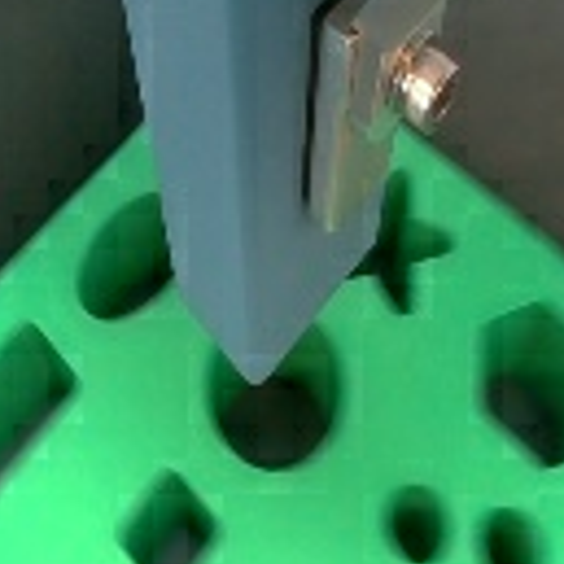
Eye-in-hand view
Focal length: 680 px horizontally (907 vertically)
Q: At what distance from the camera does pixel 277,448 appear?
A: 30.1cm
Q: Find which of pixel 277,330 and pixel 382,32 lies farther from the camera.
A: pixel 277,330
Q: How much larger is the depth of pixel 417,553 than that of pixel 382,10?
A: 15.7cm
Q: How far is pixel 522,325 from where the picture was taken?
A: 28.9cm
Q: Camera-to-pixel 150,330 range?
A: 26.9cm
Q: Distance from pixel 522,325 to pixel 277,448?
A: 11.0cm
